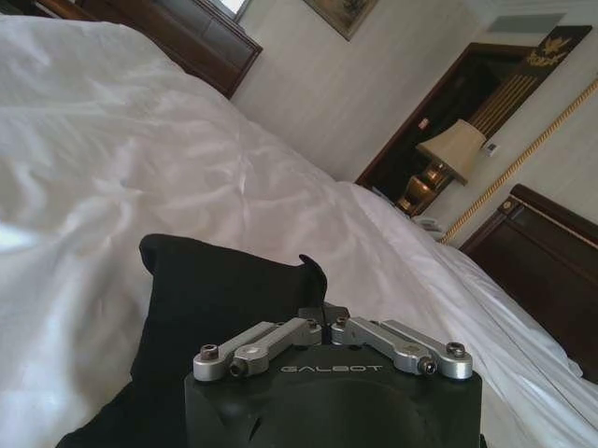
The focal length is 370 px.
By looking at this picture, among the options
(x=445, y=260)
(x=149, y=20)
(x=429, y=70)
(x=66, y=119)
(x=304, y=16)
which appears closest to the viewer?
(x=66, y=119)

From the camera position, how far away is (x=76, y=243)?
0.309m

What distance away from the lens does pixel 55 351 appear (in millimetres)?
236

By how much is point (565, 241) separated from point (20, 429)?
7.201 ft

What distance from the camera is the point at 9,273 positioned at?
25.7cm

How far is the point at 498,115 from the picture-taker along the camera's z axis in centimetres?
267.4

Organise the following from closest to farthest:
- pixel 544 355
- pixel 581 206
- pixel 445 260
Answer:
pixel 544 355, pixel 445 260, pixel 581 206

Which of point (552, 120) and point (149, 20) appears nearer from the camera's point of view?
point (552, 120)

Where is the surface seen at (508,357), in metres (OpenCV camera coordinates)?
(0.498, 0.308, 0.877)

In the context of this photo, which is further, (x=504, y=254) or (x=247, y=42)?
(x=247, y=42)

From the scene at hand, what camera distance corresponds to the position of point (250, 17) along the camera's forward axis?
304.1cm

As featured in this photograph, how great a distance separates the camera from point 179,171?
1.950ft

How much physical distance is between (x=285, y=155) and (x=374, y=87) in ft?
8.438

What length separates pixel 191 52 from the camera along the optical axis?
2.668 metres

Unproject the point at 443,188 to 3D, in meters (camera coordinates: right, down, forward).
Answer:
(1.078, -0.310, 2.784)

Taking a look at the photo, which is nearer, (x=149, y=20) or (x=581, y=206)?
(x=581, y=206)

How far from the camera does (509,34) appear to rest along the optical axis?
10.001 feet

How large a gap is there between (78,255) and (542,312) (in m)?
2.015

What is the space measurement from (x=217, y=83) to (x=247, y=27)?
668mm

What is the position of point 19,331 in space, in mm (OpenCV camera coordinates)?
(-179, 65, 232)

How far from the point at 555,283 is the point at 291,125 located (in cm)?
253.5

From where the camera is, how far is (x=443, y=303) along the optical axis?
1.042 meters

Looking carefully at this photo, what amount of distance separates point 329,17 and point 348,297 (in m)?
3.173
